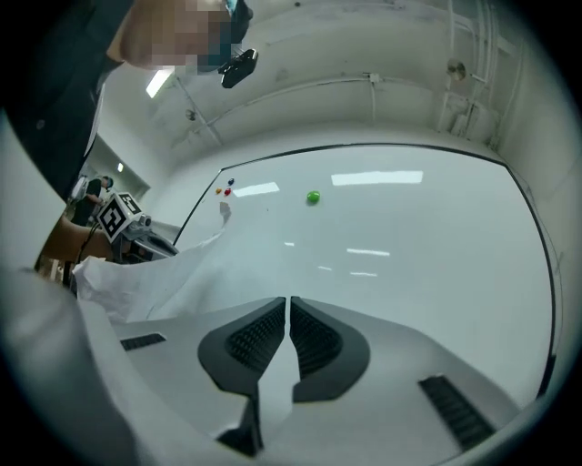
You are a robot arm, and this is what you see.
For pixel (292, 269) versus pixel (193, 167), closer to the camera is pixel (292, 269).
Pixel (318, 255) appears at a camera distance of 0.242 meters.
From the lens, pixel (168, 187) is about 2.125 meters away.
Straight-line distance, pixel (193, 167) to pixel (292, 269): 2.855 meters.
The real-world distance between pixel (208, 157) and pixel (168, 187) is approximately 1.108 meters.
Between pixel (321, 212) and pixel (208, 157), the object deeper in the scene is pixel (208, 157).
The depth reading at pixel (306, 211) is 0.300 meters.
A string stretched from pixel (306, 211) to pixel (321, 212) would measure 0.034 meters.
